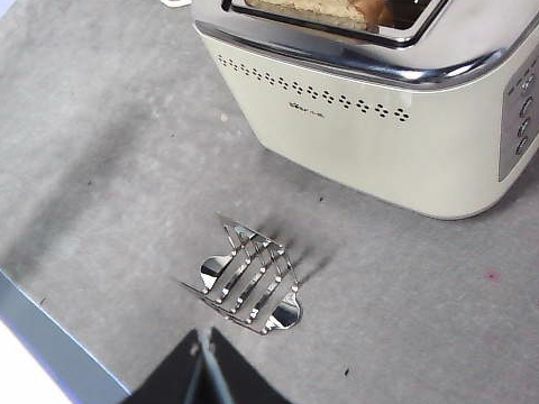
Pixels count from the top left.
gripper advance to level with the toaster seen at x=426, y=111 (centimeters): 21
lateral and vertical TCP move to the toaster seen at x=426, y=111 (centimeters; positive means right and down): (+13, -4)
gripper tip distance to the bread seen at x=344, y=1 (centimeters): 27
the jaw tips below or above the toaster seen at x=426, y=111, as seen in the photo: below
